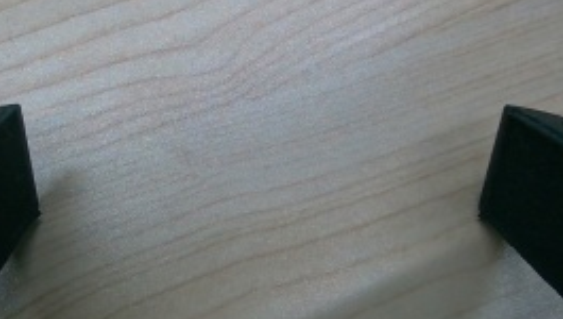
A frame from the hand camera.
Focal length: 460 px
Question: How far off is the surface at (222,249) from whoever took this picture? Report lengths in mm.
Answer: 120 mm

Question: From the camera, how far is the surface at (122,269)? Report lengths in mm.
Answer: 116 mm

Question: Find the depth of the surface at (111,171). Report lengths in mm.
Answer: 120 mm

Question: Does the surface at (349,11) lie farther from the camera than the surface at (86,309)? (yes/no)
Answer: yes

